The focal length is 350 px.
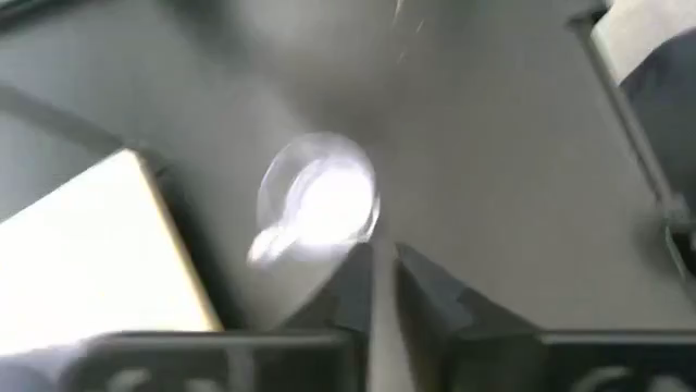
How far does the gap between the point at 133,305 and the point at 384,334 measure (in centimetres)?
19.9

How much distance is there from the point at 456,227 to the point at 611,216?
122 mm

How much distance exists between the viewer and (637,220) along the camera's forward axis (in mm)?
276

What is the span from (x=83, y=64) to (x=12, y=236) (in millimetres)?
192

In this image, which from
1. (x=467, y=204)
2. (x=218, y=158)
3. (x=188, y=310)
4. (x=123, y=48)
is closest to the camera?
(x=188, y=310)

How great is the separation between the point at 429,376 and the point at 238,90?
1.078ft

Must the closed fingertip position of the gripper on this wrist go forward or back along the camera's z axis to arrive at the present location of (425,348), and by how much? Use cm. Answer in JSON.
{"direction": "back", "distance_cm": 3.5}

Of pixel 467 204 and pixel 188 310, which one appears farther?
pixel 467 204

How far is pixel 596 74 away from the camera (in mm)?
300

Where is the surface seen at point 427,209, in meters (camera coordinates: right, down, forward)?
(0.065, 0.009, 0.298)

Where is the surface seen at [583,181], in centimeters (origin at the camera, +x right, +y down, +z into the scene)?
(19.1, -1.5, 28.6)

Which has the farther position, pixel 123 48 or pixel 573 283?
pixel 123 48

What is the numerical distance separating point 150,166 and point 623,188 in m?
0.419

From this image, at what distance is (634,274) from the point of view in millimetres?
269

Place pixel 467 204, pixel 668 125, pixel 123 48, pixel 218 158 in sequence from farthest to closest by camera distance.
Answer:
1. pixel 668 125
2. pixel 123 48
3. pixel 218 158
4. pixel 467 204

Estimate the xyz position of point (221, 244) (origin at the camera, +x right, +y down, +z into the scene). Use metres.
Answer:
(-0.117, 0.040, 0.316)

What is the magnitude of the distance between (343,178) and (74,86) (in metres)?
0.308

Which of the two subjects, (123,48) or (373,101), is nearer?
(373,101)

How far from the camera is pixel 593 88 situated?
298 millimetres

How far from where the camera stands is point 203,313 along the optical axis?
10.38 inches

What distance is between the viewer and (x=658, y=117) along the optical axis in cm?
51.5

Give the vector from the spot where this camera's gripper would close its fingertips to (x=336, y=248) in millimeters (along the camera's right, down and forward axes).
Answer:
(-22, 23, 193)

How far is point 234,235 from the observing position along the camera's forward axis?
0.316 metres

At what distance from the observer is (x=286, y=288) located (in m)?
0.302

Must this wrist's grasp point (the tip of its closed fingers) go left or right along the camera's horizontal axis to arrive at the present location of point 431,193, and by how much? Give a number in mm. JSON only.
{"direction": "right", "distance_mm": 58}

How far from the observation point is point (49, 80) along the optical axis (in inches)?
14.75

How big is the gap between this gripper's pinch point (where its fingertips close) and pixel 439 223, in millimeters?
196
